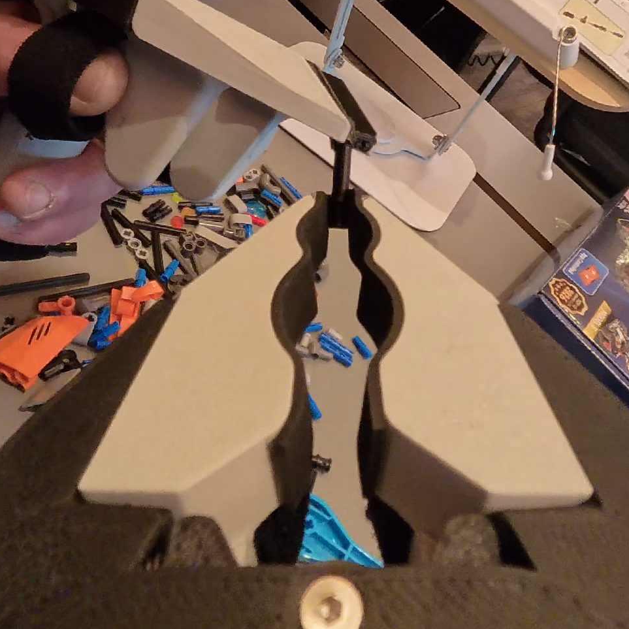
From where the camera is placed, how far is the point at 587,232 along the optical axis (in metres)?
0.443

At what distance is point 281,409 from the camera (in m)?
0.076

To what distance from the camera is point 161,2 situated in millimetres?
129

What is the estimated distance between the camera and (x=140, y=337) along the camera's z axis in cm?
8.8

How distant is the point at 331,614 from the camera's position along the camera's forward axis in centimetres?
5.7

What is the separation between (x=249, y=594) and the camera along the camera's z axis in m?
0.055

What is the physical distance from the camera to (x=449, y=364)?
3.23 inches

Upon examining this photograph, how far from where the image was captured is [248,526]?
0.078 m

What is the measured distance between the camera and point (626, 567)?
59 mm
